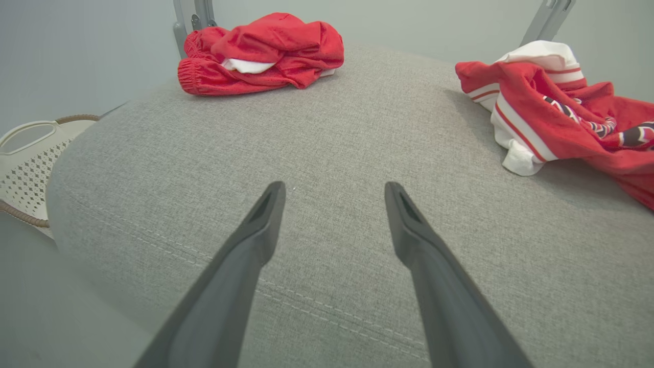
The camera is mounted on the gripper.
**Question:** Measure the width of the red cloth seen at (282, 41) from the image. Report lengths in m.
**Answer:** 0.068 meters

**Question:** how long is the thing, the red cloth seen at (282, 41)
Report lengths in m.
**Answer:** 0.175 meters

